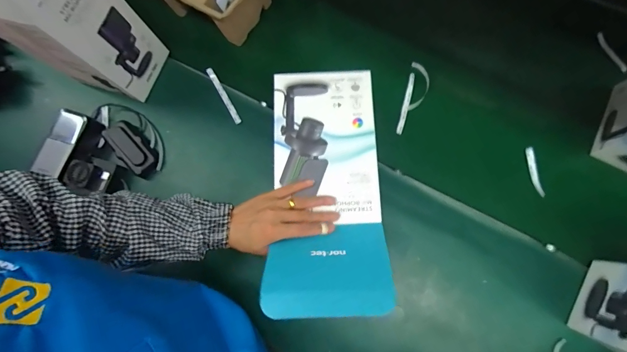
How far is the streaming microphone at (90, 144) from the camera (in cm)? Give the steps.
Edge pixels: (31, 166), (164, 151)
Physical span across the view ≈ 23.3 cm
Span in the image = √((164 - 31)² + (166 - 151)²) = 134 px
Focal length ≈ 330 px
Depth = focal length · physical span / span in the image = 330 · 23.3 / 134 = 57.4 cm
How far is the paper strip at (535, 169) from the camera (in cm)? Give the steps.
Edge pixels: (527, 146), (541, 197)
Physical span across the view ≈ 9.2 cm
Span in the image = √((541 - 527)² + (197 - 146)²) = 53 px
Depth = focal length · physical span / span in the image = 330 · 9.2 / 53 = 57.3 cm
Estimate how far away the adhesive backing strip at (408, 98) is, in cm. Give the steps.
Edge pixels: (416, 62), (399, 136)
Physical span across the view ≈ 14.1 cm
Span in the image = √((416 - 399)² + (136 - 62)²) = 76 px
Depth = focal length · physical span / span in the image = 330 · 14.1 / 76 = 61.2 cm
